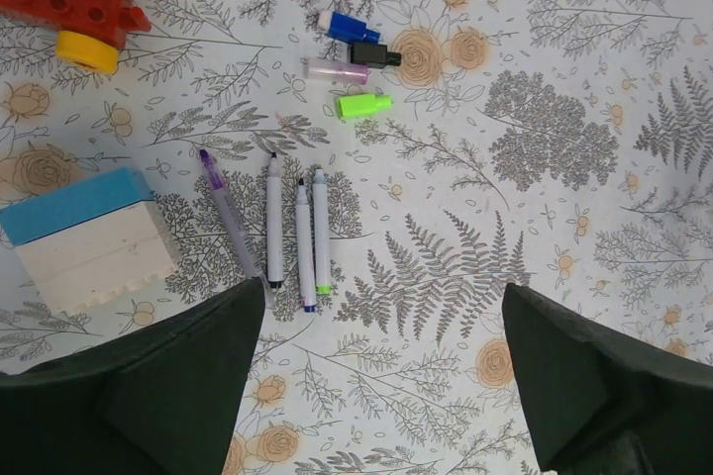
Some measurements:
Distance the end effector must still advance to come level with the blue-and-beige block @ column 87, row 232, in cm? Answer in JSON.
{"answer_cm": 6.3}
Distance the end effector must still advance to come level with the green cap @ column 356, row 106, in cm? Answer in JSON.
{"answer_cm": 16.2}
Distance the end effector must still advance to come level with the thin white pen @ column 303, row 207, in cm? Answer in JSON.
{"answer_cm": 11.3}
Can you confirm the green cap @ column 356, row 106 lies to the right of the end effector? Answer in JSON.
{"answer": false}
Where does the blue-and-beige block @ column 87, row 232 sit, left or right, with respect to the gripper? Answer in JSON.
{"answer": "left"}
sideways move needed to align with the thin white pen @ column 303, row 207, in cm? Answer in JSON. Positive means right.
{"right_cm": -5.3}
